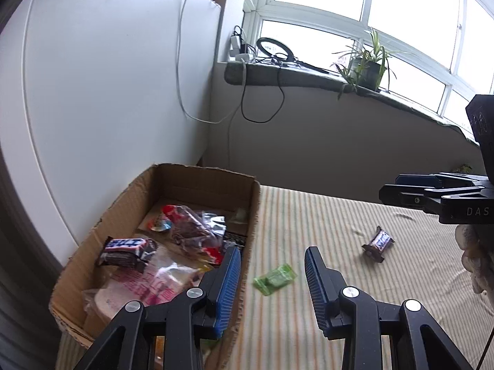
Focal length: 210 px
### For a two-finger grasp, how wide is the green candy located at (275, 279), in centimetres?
Something like 2.5 centimetres.

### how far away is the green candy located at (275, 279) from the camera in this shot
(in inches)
Approximately 9.3 inches.

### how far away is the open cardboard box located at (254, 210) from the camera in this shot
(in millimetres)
Roughly 254 millimetres.

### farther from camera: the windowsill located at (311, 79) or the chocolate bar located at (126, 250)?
I think the windowsill.

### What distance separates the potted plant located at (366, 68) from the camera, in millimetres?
That's 575 millimetres.

